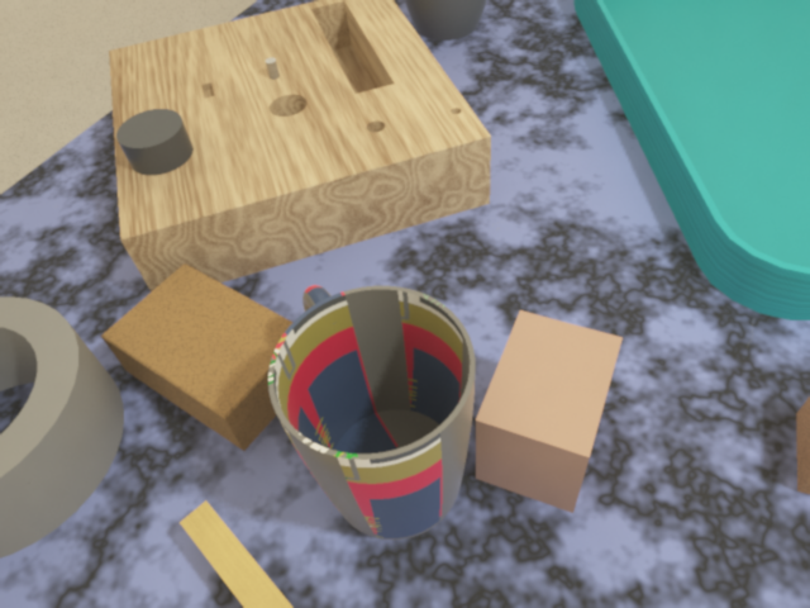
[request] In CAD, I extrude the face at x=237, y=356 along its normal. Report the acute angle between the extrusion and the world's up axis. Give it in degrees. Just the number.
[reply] 0
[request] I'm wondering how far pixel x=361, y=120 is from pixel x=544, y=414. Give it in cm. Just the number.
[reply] 21
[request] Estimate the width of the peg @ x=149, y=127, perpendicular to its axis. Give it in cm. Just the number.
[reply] 4
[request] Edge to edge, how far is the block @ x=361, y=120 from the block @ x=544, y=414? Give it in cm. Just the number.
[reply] 12
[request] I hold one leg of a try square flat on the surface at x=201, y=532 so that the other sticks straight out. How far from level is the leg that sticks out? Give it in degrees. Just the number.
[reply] 90
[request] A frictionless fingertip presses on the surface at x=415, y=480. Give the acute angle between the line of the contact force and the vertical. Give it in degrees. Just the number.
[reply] 87
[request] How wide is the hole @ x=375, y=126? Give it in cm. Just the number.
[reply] 1
